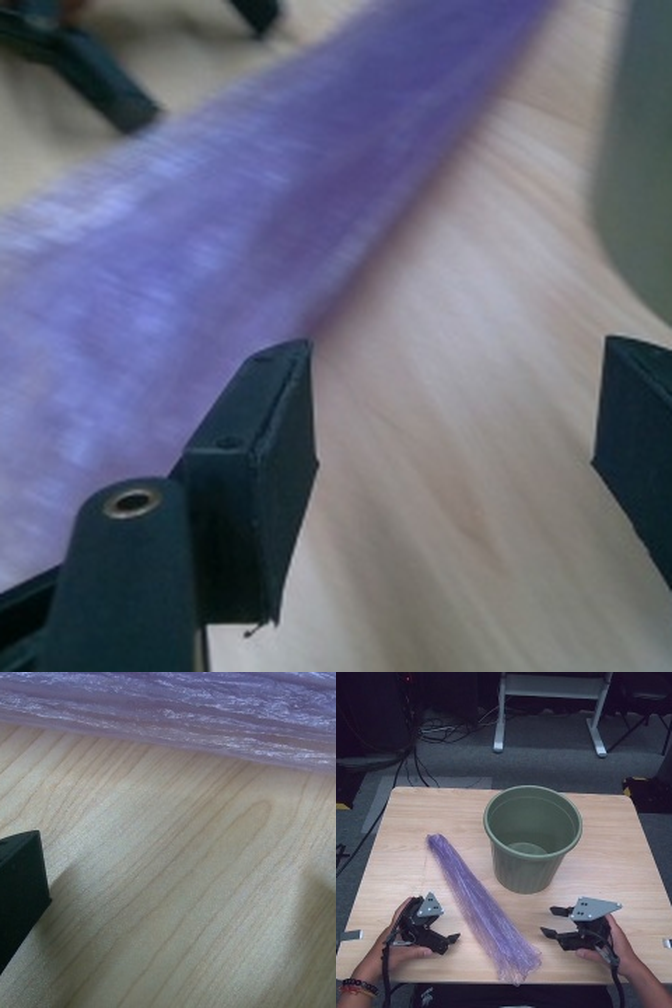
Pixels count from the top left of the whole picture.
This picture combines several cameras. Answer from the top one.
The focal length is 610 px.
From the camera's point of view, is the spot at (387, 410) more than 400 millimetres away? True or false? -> false
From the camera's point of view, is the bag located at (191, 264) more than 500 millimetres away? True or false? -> false
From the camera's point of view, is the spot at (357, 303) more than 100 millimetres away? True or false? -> true
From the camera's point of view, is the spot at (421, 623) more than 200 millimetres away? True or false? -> false
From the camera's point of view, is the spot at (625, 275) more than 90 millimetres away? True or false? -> true
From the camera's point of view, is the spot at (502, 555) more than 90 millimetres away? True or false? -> true
